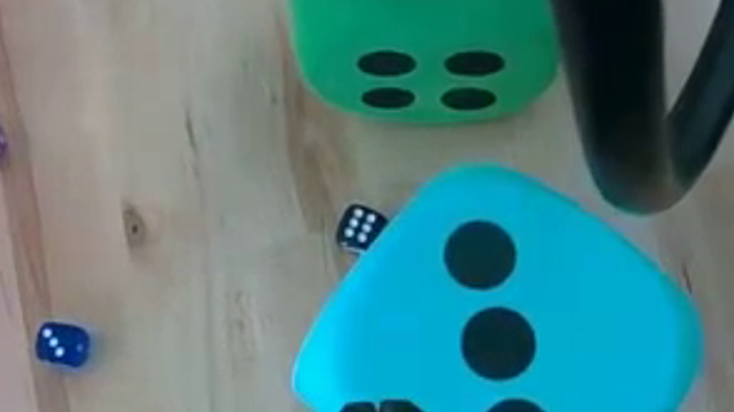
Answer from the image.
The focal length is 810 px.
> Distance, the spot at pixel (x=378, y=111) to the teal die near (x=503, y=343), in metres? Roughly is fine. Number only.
0.11
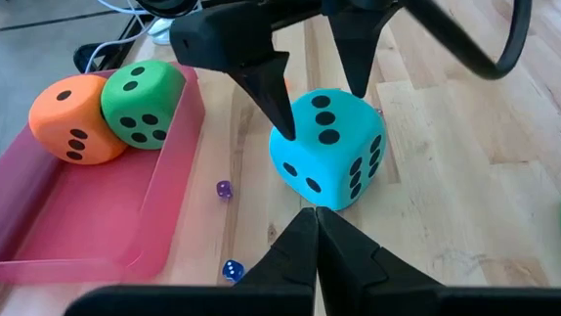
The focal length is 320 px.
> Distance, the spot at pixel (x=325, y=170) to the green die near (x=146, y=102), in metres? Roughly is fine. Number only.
0.22
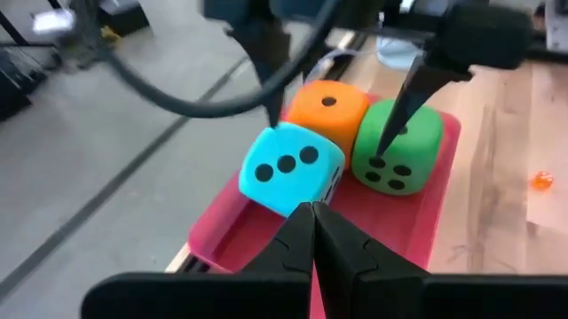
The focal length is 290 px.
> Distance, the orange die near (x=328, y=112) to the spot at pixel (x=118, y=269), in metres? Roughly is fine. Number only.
1.25
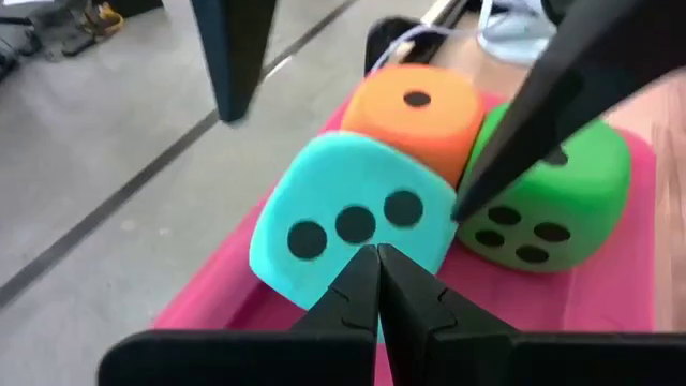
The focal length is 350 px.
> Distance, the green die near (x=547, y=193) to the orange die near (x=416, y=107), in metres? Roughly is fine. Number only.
0.09
